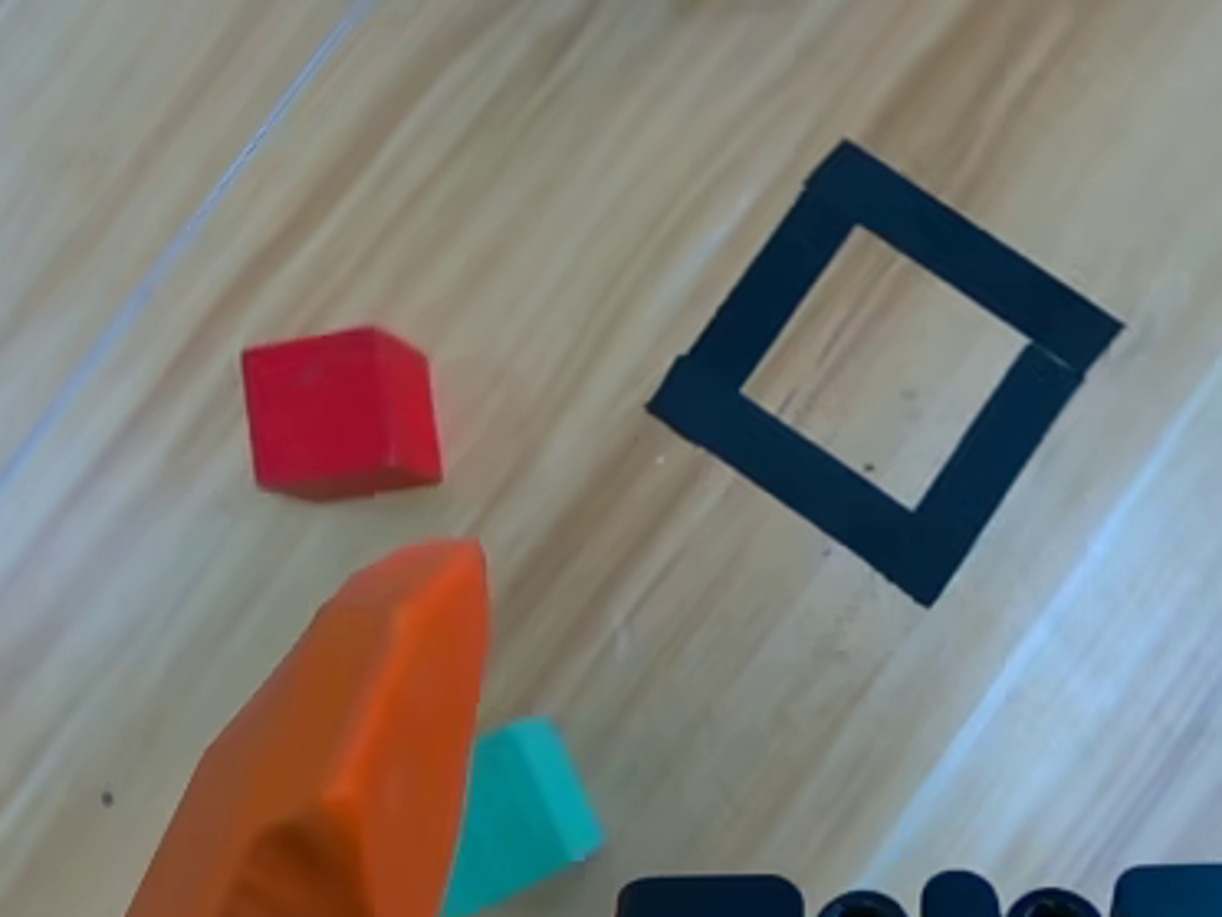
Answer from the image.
The width of the black tape square at (921,543) is 101 mm.
The picture puts the teal-green cube at (527,829) at a depth of 336 mm.
